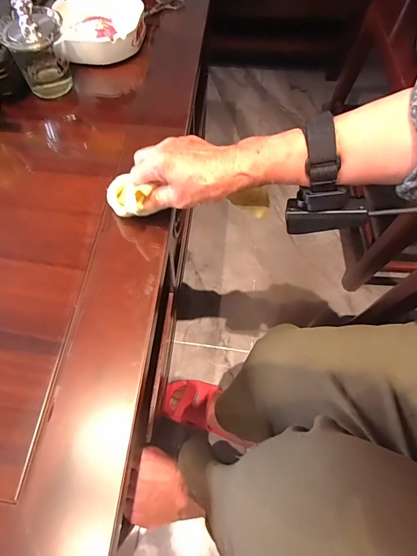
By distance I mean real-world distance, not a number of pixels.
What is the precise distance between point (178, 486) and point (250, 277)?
0.56m

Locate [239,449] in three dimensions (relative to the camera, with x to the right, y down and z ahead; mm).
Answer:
(60, 360, 770)

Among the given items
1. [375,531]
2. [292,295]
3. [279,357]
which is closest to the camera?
[375,531]

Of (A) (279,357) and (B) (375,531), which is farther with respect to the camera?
(A) (279,357)

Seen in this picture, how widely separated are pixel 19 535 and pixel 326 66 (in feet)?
5.39

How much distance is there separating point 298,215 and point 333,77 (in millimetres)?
1391

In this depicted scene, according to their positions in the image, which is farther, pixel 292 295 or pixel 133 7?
pixel 292 295

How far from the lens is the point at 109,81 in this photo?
55.3 centimetres

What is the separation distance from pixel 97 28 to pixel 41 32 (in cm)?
11.9

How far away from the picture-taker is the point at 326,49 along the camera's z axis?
129.5 cm

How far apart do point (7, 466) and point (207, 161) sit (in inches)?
12.70

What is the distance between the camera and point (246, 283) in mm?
944

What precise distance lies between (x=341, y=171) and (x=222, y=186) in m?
0.10

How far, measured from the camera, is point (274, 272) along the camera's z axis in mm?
965

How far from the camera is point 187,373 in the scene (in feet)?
2.74

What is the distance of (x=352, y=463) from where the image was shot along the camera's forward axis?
0.691ft

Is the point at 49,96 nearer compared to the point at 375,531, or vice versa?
the point at 375,531

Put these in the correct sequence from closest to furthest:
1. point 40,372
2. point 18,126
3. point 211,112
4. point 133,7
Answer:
point 40,372
point 18,126
point 133,7
point 211,112

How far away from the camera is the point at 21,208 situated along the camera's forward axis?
41.2cm

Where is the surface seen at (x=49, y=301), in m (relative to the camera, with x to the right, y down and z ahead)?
(-0.175, 0.024, 0.364)

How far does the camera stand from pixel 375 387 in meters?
0.35

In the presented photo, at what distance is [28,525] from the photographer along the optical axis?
282 mm

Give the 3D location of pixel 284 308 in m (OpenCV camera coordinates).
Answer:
(0.194, 0.074, 0.929)
